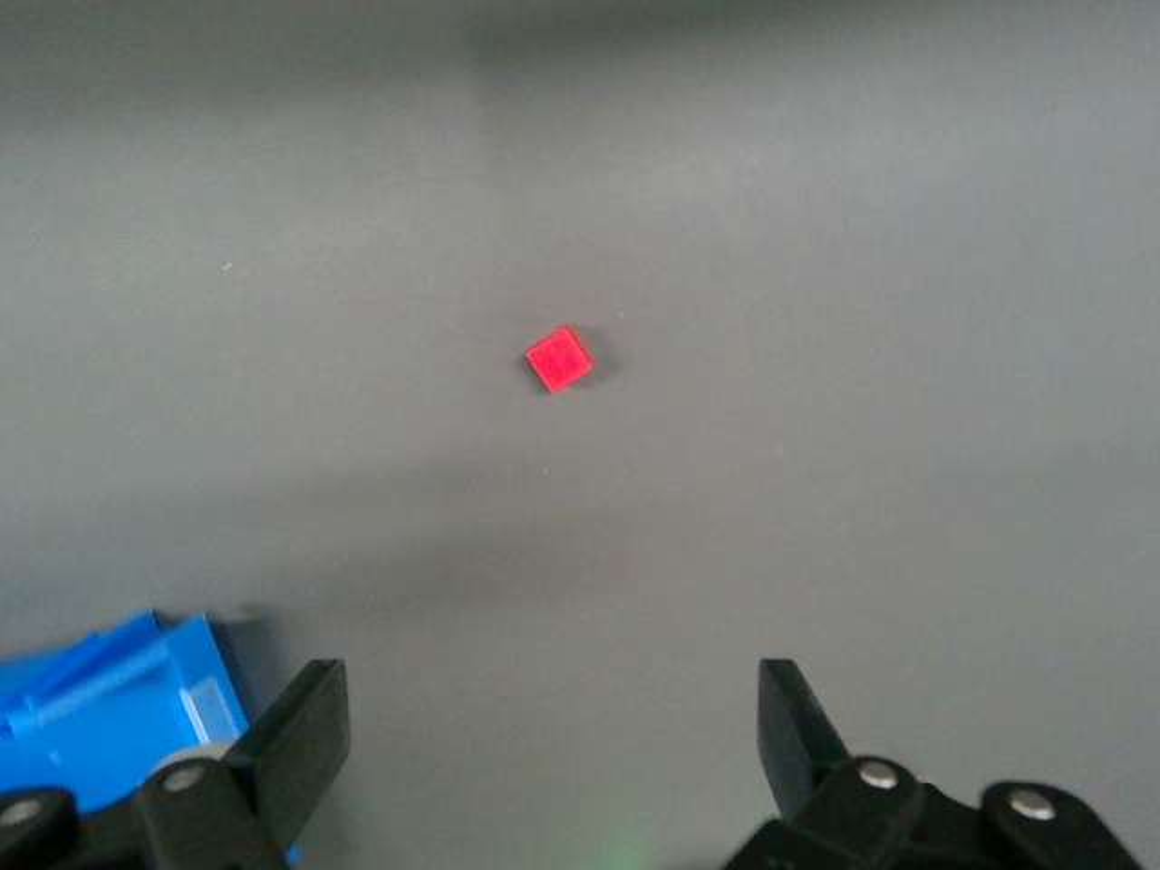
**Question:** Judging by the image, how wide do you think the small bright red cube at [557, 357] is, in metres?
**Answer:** 0.04 metres

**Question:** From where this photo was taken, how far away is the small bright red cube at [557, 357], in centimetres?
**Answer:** It's roughly 53 centimetres from the lens.

